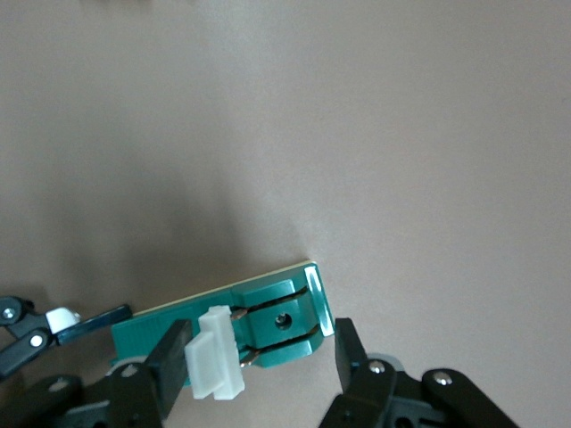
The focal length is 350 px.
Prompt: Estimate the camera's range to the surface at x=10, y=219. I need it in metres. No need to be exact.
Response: around 0.21 metres

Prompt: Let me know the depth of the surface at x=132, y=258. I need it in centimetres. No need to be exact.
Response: around 21 centimetres

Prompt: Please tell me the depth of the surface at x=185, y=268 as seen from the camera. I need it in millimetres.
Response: around 217 millimetres

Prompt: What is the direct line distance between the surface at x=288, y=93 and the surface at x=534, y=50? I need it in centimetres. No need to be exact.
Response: around 19 centimetres

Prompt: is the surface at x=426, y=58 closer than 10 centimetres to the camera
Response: no

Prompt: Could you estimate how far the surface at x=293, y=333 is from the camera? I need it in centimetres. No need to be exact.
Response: around 18 centimetres

